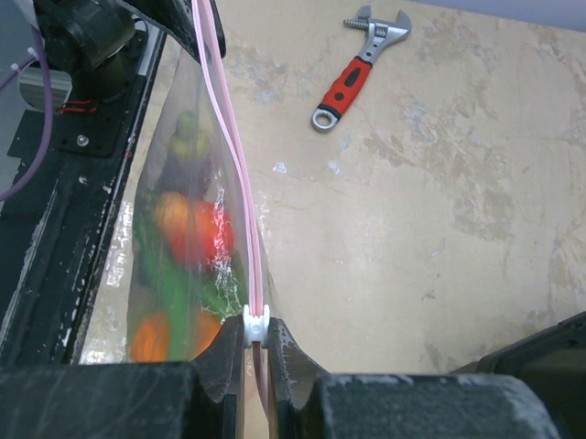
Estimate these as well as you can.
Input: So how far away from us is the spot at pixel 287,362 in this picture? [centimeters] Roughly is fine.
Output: Approximately 10 centimeters
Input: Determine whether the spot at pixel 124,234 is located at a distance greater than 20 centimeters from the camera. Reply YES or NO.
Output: YES
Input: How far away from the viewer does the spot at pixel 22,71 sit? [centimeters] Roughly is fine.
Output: Approximately 47 centimeters
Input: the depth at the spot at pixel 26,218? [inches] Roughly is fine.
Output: Approximately 16 inches
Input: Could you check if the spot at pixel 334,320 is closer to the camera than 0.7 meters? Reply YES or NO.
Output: YES
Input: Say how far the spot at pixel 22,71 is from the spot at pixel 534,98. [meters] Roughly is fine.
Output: Approximately 0.71 meters
